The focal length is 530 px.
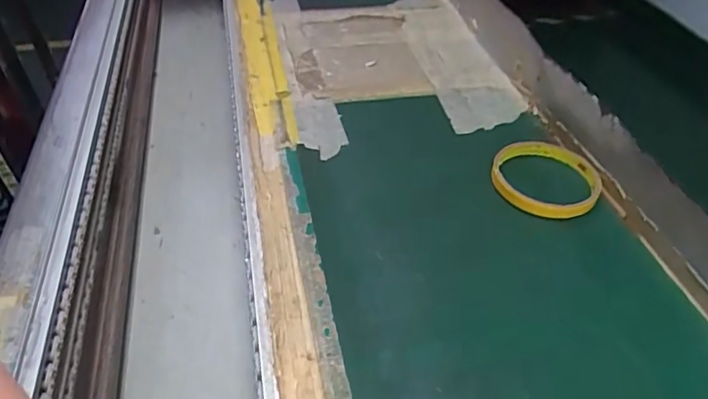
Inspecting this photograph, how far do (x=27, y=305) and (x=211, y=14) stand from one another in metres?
0.79

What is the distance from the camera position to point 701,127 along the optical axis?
168.1 cm

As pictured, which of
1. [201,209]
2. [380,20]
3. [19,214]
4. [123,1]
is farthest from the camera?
[123,1]

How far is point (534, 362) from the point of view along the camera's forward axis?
0.31 m

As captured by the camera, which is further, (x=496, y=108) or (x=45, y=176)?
(x=496, y=108)

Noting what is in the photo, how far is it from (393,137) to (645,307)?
0.25m

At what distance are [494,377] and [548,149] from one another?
22.6 cm

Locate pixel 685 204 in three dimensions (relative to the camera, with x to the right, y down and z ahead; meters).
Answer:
(0.215, 0.003, 0.347)

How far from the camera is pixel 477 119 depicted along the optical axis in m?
0.50

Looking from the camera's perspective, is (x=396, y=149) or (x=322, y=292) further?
(x=396, y=149)

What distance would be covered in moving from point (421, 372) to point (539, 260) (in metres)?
0.12

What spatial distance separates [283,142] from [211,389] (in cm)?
21.4

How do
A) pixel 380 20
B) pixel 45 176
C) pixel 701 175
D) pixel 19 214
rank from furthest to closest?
pixel 701 175 > pixel 380 20 > pixel 45 176 > pixel 19 214

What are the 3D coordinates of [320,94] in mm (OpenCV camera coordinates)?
(-34, -106, 543)

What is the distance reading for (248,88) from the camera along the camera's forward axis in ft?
1.81

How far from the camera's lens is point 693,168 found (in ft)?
5.16

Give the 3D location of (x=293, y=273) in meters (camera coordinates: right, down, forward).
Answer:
(-0.040, 0.049, 0.358)

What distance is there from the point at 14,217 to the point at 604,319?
411 mm

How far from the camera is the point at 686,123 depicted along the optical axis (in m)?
1.70

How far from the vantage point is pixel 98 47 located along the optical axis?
2.157ft

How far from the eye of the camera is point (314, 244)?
376 mm

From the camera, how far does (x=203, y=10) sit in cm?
102.3
